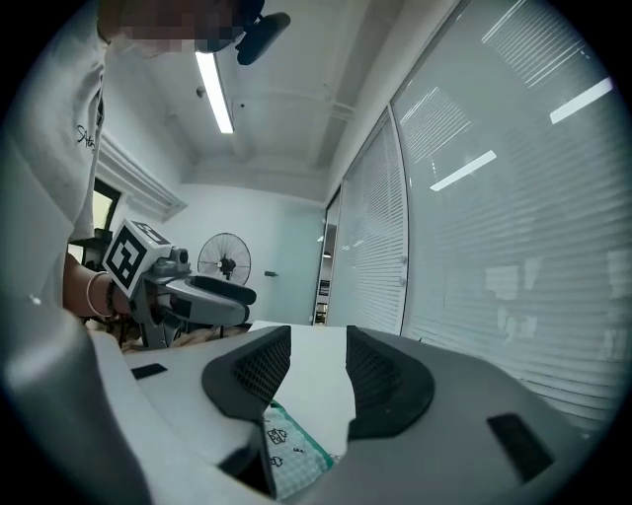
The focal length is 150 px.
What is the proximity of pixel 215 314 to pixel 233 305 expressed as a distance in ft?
0.068

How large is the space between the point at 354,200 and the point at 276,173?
2.024 metres

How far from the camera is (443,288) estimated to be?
1.301 ft

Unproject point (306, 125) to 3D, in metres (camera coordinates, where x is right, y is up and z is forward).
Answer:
(-0.181, 2.118, 2.021)

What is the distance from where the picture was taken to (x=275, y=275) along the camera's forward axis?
230.6 cm

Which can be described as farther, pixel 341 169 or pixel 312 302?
pixel 312 302

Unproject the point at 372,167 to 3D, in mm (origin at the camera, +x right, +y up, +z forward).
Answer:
(443, 699, 1065)

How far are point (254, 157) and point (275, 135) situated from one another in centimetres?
68.2

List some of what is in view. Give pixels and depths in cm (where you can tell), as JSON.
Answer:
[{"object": "standing fan", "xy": [224, 257], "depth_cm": 166.2}, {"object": "pouch", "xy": [285, 448]}]

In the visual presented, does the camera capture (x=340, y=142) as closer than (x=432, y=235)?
No

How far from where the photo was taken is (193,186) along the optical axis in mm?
2312

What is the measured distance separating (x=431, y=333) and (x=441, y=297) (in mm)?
131

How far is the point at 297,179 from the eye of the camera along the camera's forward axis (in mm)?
2709

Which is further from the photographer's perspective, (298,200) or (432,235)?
(298,200)

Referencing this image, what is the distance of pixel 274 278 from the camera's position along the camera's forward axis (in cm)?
234.5

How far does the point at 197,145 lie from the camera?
215.4cm

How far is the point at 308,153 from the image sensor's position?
8.472ft

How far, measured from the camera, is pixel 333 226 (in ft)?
8.756
